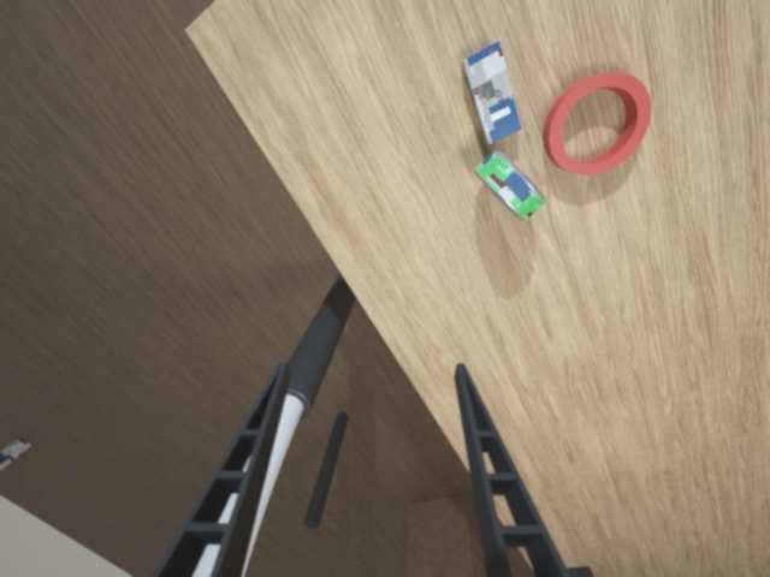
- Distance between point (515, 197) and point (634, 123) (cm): 16.0
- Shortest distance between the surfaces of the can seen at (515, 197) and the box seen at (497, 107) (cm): 1.1
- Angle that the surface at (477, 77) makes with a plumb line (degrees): 89
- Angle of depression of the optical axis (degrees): 61
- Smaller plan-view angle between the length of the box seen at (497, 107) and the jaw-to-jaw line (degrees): 64
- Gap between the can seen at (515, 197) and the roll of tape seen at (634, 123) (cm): 3.7
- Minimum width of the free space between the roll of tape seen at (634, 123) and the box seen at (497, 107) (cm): 2.9
